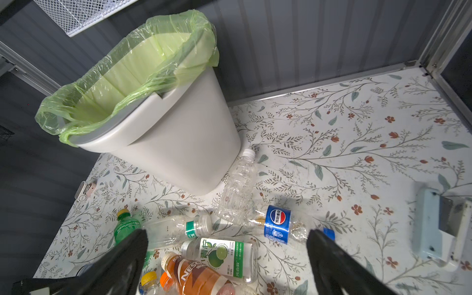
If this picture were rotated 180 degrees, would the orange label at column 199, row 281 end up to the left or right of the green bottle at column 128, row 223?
left
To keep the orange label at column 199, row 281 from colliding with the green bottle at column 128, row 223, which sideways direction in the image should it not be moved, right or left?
left
